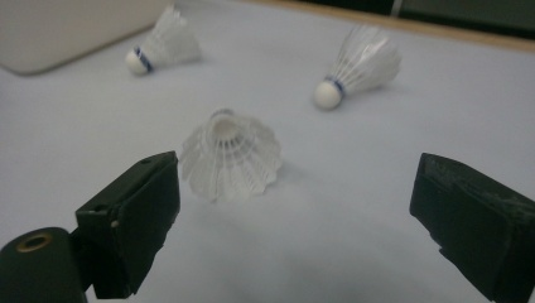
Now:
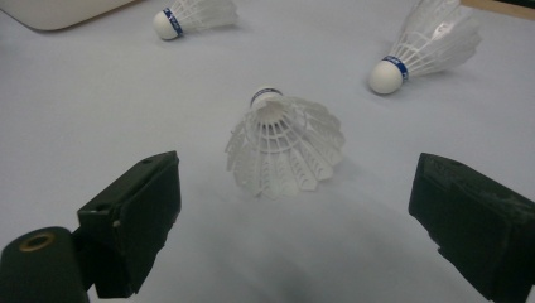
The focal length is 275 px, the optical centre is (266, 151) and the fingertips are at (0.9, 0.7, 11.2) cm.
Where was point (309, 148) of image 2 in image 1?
[258, 158]
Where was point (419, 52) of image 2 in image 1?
[352, 70]
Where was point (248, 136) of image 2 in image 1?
[204, 151]
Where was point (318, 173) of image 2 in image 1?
[265, 178]
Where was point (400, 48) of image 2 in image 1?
[338, 68]
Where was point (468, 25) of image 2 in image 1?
[389, 46]
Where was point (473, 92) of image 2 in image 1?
[405, 103]
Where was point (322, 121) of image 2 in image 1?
[263, 133]
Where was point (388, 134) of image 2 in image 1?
[330, 142]
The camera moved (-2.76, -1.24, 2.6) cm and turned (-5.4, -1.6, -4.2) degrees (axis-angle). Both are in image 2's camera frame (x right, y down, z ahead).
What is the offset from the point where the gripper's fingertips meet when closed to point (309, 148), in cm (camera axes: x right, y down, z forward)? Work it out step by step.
Same point in image 1: (258, 158)
Lens distortion: small
With the camera's turn undone = (258, 158) rotated by (5.4, 1.6, 4.2) degrees = (266, 132)
Disparity in x = 266 − 309 = -43 px
Pixels from centre = 266 − 266 = 0 px
Depth = (focal length × move right − pixels from centre × move ahead) ÷ disparity = (275 × (-2.76) − 0 × 2.6) ÷ (-43) = (-759 − 0) ÷ (-43) = -759 ÷ (-43) = 17.7 cm
Right of the camera = (x − centre x) × depth ÷ focal length = (309 − 266) × 17.7 ÷ 275 = 2.8 cm
Down from the camera = (y − centre y) × depth ÷ focal length = (148 − 151) × 17.7 ÷ 275 = -0.2 cm
Offset = (right, down, depth) − fingertips = (2.8, -0.2, 17.7) − (0.9, 0.7, 11.2) = (1.9, -0.9, 6.5) cm
Between the fingers? no
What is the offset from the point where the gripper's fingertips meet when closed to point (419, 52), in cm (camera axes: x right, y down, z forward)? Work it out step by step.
Same point in image 1: (352, 70)
Lens distortion: small
With the camera's turn undone = (352, 70) rotated by (5.4, 1.6, 4.2) degrees = (370, 47)
Disparity in x = 370 − 419 = -49 px
Pixels from centre = 370 − 266 = 104 px
Depth = (focal length × move right − pixels from centre × move ahead) ÷ disparity = (275 × (-2.76) − 104 × 2.6) ÷ (-49) = (-759 − 270.4) ÷ (-49) = -1029.4 ÷ (-49) = 21.0 cm
Right of the camera = (x − centre x) × depth ÷ focal length = (419 − 266) × 21.0 ÷ 275 = 11.7 cm
Down from the camera = (y − centre y) × depth ÷ focal length = (52 − 151) × 21.0 ÷ 275 = -7.6 cm
Offset = (right, down, depth) − fingertips = (11.7, -7.6, 21.0) − (0.9, 0.7, 11.2) = (10.8, -8.3, 9.8) cm
Between the fingers? no
